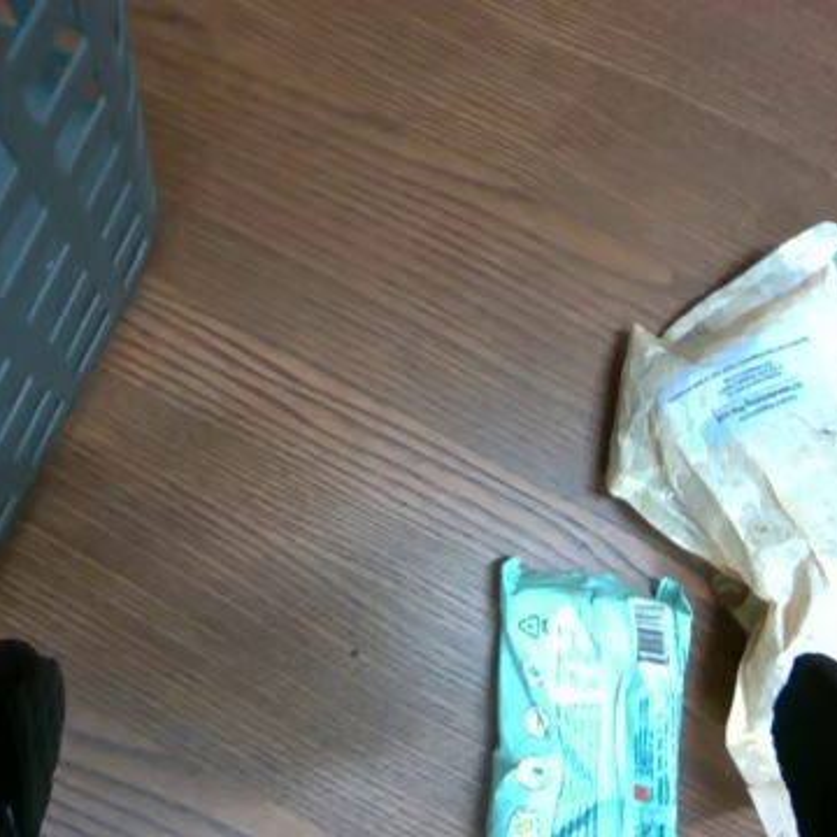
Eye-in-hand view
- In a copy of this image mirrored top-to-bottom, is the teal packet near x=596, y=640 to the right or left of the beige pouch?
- left
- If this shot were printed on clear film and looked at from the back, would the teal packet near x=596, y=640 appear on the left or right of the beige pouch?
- right
